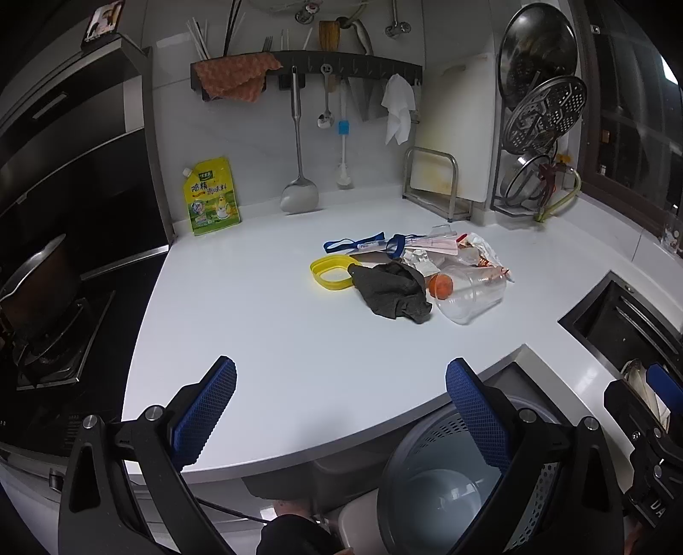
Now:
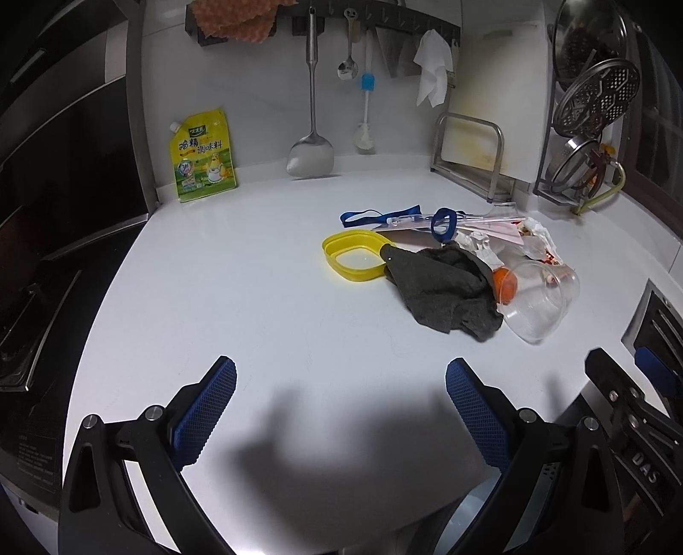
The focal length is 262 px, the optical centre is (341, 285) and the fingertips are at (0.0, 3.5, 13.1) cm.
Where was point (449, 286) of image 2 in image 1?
[392, 288]
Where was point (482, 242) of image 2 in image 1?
[422, 256]
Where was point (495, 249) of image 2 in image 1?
[436, 260]
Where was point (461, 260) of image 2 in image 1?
[401, 270]
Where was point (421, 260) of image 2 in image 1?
[373, 273]
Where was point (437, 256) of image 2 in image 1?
[386, 269]
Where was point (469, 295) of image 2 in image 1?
[408, 293]
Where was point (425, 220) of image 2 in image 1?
[386, 244]
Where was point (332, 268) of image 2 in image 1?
[317, 283]
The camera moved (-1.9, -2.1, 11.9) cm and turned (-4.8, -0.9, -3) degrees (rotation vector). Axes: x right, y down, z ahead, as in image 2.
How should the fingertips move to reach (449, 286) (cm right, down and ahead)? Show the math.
Match in image 1: (392, 288)
Lens distortion: too large to triangulate
Depth ~ 20.1 cm
Right of the camera ~ 8.8 cm
Down from the camera ~ 0.1 cm
Offset = (right, down, depth) - fingertips = (8.8, 0.1, 20.1) - (0.0, 3.5, 13.1) = (8.8, -3.4, 7.0) cm
Between the fingers? no
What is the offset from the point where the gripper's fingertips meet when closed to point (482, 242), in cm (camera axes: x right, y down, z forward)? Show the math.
Match in image 1: (422, 256)
Lens distortion: too large to triangulate
Depth ~ 23.5 cm
Right of the camera ~ 14.2 cm
Down from the camera ~ -4.4 cm
Offset = (right, down, depth) - fingertips = (14.2, -4.4, 23.5) - (0.0, 3.5, 13.1) = (14.2, -7.9, 10.4) cm
Between the fingers? no
